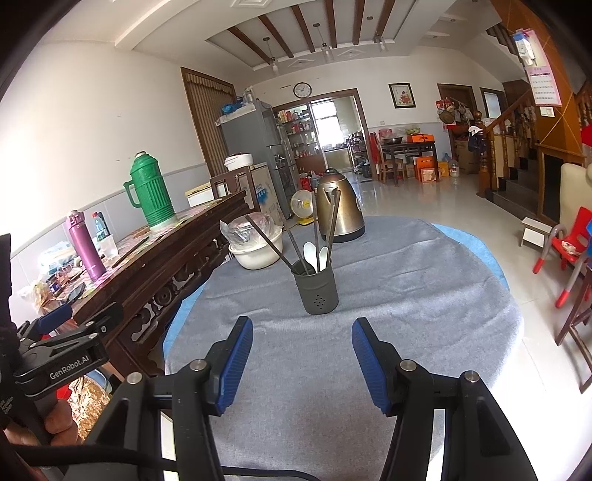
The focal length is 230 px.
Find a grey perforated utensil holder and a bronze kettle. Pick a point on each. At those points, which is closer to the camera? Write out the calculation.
Grey perforated utensil holder: pixel (317, 289), depth ≈ 43.0 cm
Bronze kettle: pixel (350, 228), depth ≈ 71.9 cm
Comparison: 43.0 < 71.9
Closer to the camera: grey perforated utensil holder
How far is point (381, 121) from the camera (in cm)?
376.6
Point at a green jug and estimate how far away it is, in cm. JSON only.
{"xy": [155, 204], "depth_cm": 73.2}
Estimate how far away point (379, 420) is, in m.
0.234
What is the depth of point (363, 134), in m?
4.055
